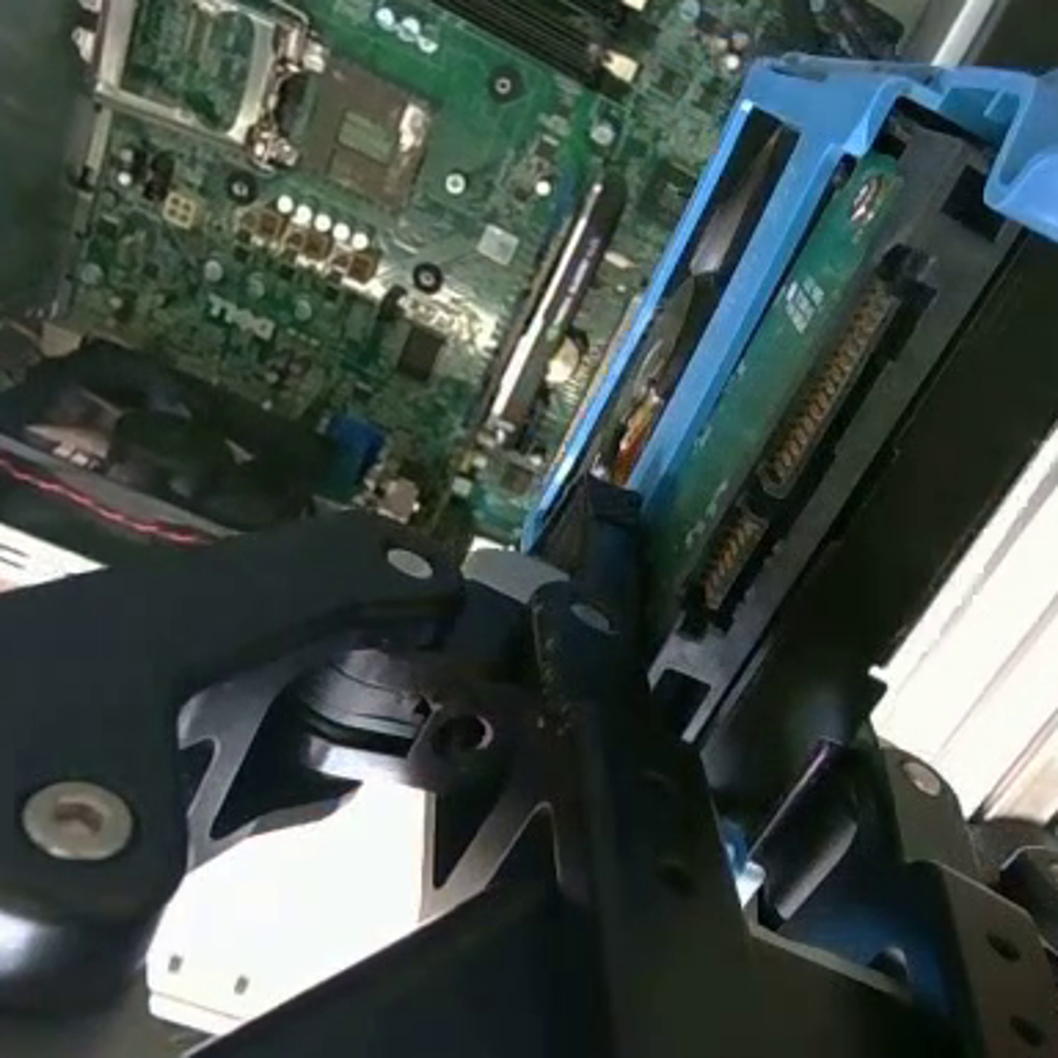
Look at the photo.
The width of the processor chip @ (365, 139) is 42 millimetres.
